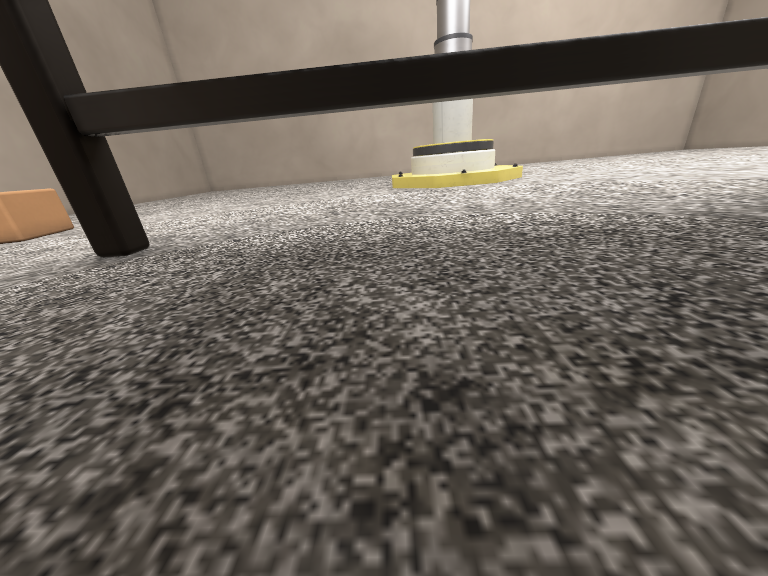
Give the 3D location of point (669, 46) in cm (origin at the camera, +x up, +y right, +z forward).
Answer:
(30.0, 35.5, 35.6)

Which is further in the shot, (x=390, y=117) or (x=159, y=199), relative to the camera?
(x=390, y=117)

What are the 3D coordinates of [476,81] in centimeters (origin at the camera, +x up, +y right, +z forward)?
(27.0, 12.1, 37.5)

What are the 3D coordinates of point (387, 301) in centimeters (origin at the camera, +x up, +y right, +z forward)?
(-1.1, 0.3, 24.3)

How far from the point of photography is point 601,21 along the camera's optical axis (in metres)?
2.029

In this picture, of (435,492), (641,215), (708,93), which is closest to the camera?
(435,492)

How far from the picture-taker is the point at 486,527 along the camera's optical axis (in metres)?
0.090

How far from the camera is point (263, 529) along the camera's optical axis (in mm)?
95

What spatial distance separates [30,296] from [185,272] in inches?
6.37

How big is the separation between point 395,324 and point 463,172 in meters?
1.028

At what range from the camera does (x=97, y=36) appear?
1.636m

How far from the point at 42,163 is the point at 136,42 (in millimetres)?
1177

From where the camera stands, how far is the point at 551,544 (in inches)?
3.35

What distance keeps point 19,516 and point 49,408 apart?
7.3cm

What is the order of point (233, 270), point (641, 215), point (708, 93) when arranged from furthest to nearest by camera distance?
1. point (708, 93)
2. point (641, 215)
3. point (233, 270)

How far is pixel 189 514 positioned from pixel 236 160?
9.465 feet

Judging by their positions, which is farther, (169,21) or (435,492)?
(169,21)

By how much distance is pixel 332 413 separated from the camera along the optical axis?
0.137 meters

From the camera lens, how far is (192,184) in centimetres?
233.0

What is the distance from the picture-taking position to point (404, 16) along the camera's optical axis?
80.49 inches

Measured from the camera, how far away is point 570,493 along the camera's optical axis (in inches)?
3.82

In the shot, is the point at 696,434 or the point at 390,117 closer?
the point at 696,434

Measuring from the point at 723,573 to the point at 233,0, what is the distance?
10.178 feet
